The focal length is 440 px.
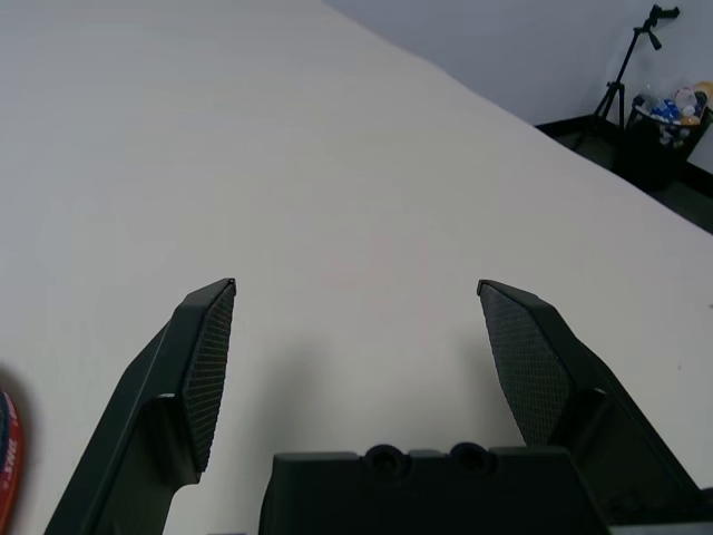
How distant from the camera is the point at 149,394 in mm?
78

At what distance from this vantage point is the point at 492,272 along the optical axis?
0.748 ft

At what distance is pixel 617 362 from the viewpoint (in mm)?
191

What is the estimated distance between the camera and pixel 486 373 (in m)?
0.183

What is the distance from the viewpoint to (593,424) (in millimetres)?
84

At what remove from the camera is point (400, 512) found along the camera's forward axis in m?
0.057

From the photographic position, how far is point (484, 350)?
19.0cm
